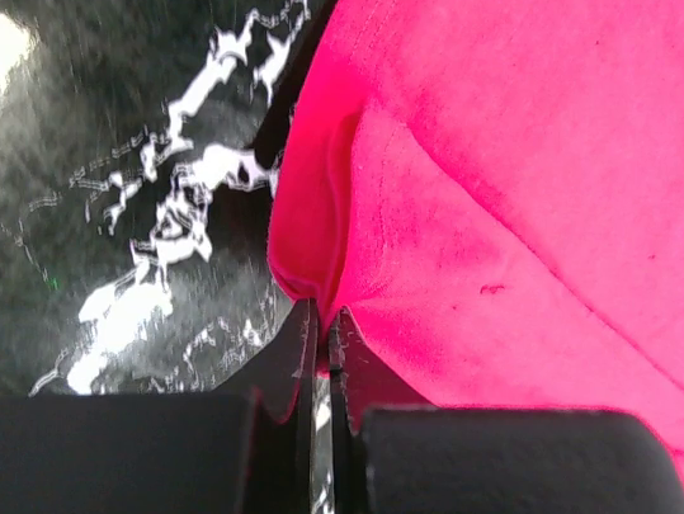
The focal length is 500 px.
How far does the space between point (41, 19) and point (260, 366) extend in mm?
126

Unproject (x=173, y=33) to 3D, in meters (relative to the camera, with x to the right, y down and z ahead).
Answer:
(-0.055, -0.072, 0.157)

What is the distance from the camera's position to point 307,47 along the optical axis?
0.18 m

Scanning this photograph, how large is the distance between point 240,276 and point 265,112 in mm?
63

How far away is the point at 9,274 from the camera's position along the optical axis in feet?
0.52

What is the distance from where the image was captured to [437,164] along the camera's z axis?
0.21 meters

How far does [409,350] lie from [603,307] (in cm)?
12.9

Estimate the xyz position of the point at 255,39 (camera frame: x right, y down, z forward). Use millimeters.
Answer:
(-30, -75, 169)

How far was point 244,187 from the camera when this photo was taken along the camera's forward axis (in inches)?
7.20

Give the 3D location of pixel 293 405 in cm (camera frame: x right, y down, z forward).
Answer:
(-0.7, 2.2, 7.3)

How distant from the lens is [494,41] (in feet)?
0.67

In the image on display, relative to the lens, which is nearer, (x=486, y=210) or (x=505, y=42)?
(x=505, y=42)

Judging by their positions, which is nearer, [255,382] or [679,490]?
[679,490]

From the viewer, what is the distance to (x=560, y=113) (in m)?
0.23

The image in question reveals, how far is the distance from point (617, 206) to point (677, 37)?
0.276 feet

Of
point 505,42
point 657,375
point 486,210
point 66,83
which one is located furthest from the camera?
point 657,375

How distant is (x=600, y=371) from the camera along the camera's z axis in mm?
293

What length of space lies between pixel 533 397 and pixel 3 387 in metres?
0.25

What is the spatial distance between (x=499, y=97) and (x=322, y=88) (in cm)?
8.6

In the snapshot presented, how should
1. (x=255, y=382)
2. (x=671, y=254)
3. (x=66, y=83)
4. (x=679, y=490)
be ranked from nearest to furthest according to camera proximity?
(x=679, y=490), (x=255, y=382), (x=66, y=83), (x=671, y=254)

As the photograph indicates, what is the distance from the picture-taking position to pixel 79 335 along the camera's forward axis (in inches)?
6.86

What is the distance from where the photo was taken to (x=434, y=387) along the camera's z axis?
241 mm

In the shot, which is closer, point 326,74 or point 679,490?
point 679,490
